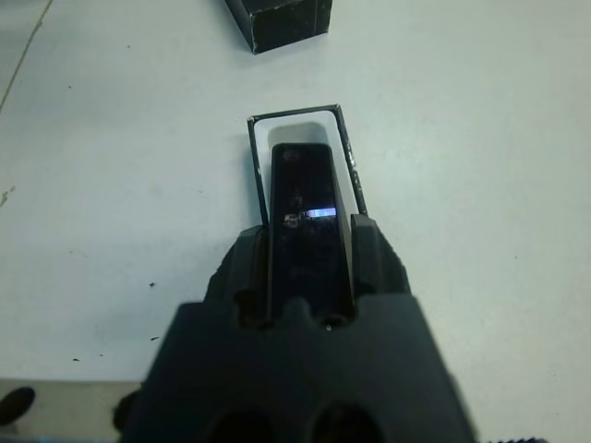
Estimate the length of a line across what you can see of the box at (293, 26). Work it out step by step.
True size ≈ 5.6 cm
Edges: (238, 26), (328, 26)
Size in the image = 328 − 238 = 90 px
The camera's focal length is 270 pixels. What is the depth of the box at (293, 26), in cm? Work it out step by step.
Distance = focal length × true size / size in the image = 270 × 5.6 / 90 = 16.8 cm
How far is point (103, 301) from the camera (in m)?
0.132
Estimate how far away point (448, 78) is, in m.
0.174
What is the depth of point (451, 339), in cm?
13.6
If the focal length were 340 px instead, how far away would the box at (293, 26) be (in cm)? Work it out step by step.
Distance = focal length × true size / size in the image = 340 × 5.6 / 90 = 21.2 cm
